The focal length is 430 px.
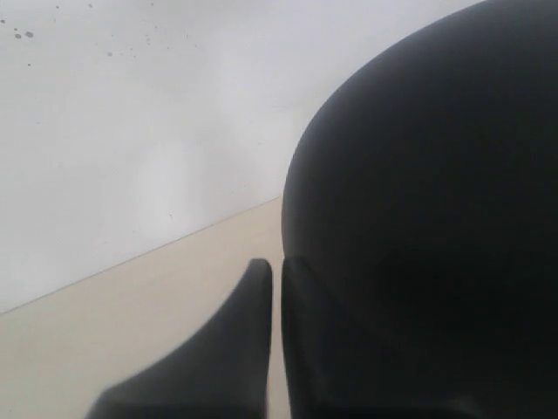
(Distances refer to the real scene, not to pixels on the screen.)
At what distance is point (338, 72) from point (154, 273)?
37.9 cm

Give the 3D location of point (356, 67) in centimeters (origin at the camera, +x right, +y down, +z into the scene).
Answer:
(11.1, -17.3, 60.8)

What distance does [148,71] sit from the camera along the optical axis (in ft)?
1.598

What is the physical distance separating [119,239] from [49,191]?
0.117m

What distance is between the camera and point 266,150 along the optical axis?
619 mm

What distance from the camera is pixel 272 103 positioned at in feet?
1.903

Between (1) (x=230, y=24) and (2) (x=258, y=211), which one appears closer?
(1) (x=230, y=24)

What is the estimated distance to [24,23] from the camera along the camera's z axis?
0.414 meters

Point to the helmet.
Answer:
[418, 218]

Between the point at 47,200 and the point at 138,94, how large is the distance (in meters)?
0.170

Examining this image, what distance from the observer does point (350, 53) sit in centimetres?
59.0

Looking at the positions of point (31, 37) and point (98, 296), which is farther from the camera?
point (98, 296)

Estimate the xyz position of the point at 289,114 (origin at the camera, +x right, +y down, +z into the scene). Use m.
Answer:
(0.016, -0.106, 0.602)

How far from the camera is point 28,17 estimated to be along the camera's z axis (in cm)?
41.2

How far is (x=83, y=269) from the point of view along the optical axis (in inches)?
23.52

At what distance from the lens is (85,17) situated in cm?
43.2

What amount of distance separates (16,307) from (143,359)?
0.216 metres

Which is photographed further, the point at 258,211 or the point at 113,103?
the point at 258,211
